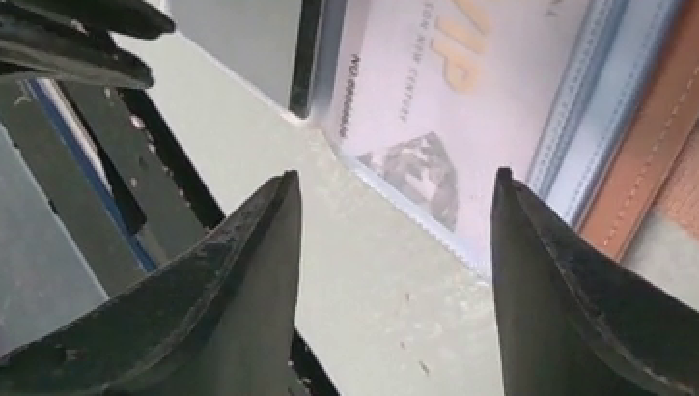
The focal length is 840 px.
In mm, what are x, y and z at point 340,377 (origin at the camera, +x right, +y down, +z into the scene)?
(-2, 60, 290)

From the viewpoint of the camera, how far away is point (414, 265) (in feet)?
0.756

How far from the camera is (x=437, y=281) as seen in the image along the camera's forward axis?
0.743 feet

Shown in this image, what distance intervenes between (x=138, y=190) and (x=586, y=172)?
217mm

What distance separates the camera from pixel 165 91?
288 millimetres

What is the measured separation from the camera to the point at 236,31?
8.55 inches

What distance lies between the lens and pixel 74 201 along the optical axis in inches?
14.91

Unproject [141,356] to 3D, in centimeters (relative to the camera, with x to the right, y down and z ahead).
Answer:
(-1.8, 1.4, 7.7)

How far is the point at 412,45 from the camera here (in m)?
0.176

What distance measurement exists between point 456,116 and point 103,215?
228 mm

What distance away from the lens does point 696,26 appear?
134 mm

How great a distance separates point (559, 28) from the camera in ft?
0.486

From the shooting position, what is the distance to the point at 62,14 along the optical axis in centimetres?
16.3

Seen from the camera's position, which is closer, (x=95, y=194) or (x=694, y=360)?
(x=694, y=360)

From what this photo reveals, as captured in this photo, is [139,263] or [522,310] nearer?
[522,310]

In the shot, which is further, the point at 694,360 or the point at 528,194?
the point at 528,194

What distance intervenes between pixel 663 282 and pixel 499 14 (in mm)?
65

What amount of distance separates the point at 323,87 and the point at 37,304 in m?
0.355

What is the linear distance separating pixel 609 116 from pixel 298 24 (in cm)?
8.1

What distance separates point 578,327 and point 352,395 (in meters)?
0.215

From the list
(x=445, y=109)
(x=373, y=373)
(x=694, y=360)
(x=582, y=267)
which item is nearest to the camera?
(x=694, y=360)

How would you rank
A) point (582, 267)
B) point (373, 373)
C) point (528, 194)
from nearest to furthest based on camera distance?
point (582, 267)
point (528, 194)
point (373, 373)

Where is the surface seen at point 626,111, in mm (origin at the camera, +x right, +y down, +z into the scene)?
(51, -16, 149)
